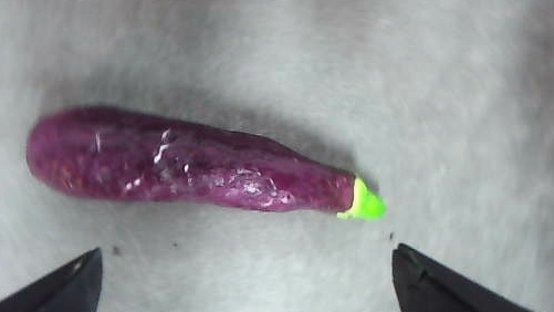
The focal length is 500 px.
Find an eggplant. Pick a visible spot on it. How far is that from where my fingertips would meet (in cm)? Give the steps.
Where the fingertips would meet: pixel (248, 262), depth: about 13.3 cm
Eggplant: pixel (101, 152), depth: about 20.3 cm
Ahead = object depth - fingertip depth = 20.3 - 13.3 = 7.0 cm
Right of the fingertips: about -5.9 cm
Down from the fingertips: about -3.1 cm
Total distance = sqrt(ahead^2 + right^2 + down^2) = sqrt(7.0^2 + (-5.9)^2 + (-3.1)^2) = 9.7 cm
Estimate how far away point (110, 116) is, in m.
0.22
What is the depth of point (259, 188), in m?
0.22
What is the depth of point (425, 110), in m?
0.27
